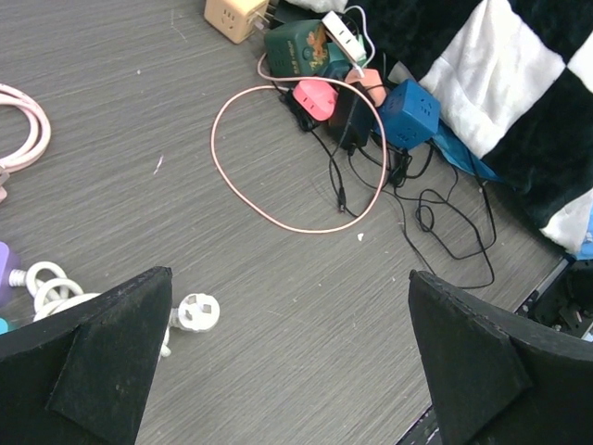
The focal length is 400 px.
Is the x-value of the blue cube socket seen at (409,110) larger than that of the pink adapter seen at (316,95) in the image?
Yes.
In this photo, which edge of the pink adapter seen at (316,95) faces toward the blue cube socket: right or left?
Right.
